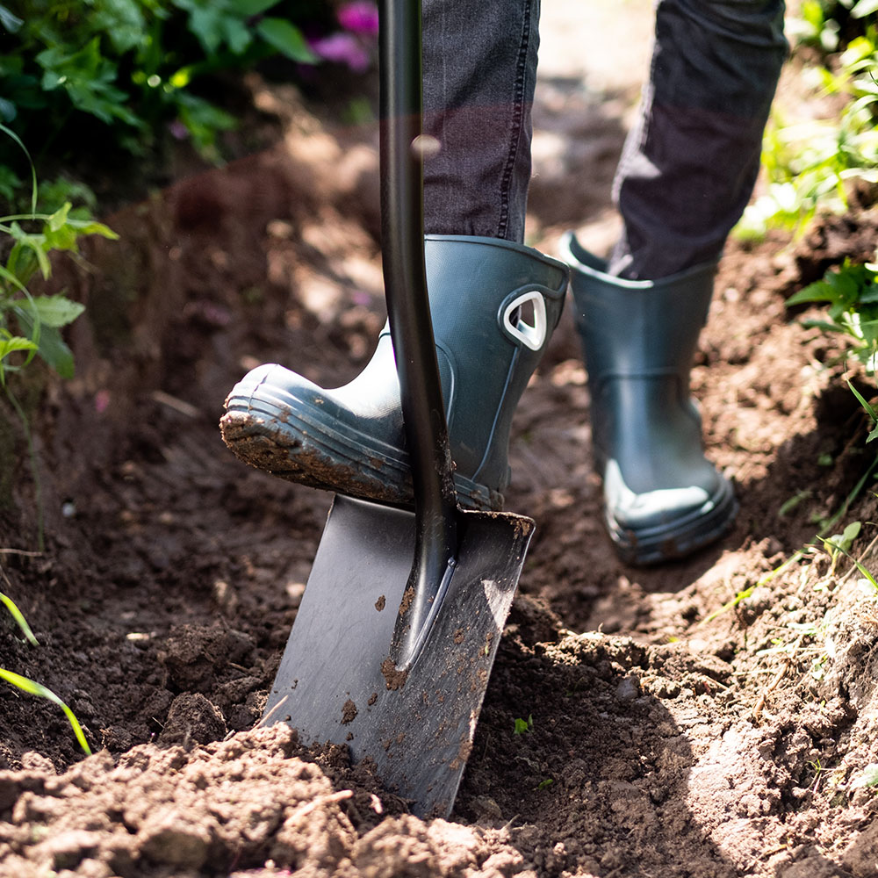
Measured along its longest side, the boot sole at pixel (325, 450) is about 9 inches.
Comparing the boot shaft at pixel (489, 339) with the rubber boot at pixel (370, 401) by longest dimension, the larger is the rubber boot.
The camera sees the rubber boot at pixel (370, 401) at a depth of 43 inches.
